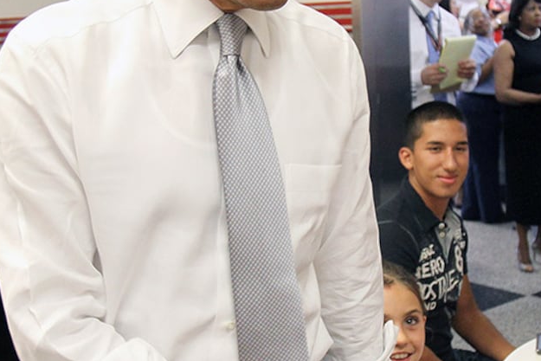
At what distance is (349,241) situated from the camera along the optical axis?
1.47 m

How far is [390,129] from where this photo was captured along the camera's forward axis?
473 cm

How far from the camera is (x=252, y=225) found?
126 cm

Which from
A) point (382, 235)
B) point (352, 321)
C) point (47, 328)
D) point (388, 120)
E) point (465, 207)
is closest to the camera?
point (47, 328)

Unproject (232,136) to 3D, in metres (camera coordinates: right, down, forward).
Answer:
(-0.05, -0.06, 1.26)

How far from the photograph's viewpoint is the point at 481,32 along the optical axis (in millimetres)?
7909

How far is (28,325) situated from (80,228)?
135 millimetres

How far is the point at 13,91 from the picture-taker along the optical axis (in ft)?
3.90

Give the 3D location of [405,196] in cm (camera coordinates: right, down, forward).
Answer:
(41, 5, 288)

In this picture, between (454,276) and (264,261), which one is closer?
(264,261)

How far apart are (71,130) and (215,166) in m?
0.20

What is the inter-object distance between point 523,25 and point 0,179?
17.3ft

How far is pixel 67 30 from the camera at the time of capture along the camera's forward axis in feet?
3.98

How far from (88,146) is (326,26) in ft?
1.56

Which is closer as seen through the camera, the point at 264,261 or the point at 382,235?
the point at 264,261

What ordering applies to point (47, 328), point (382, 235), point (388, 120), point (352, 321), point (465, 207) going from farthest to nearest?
point (465, 207) > point (388, 120) > point (382, 235) > point (352, 321) > point (47, 328)

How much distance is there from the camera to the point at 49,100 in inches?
46.6

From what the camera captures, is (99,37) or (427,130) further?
(427,130)

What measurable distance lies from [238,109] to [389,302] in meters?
1.21

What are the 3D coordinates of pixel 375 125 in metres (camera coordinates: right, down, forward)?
(0.52, -0.27, 4.62)

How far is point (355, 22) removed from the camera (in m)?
4.48

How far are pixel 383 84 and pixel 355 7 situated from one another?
1.35ft

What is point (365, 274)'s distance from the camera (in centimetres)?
149
